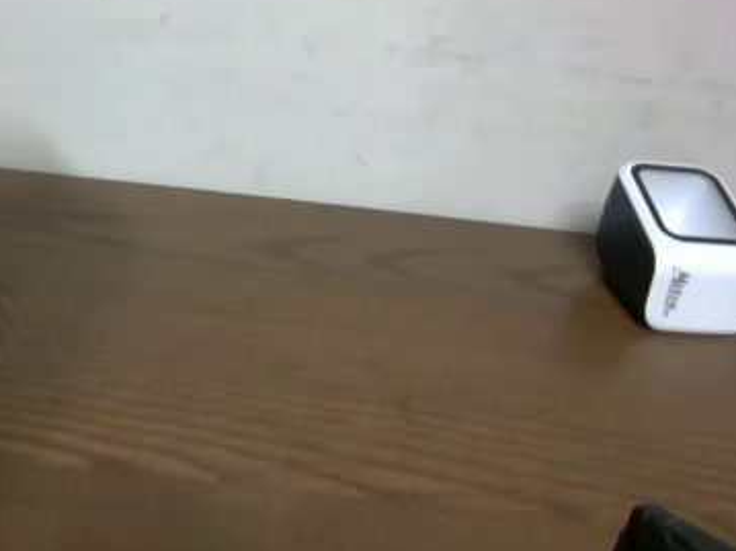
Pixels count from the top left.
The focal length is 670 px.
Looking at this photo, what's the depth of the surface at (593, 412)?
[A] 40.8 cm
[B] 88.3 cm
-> [A]
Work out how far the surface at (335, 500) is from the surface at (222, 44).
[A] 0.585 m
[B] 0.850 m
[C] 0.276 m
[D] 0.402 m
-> [D]
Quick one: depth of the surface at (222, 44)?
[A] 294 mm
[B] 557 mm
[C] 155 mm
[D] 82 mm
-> [B]
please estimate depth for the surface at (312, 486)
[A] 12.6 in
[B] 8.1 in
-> [A]
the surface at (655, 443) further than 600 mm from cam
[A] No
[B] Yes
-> [A]
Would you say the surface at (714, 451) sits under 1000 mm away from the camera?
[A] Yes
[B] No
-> [A]
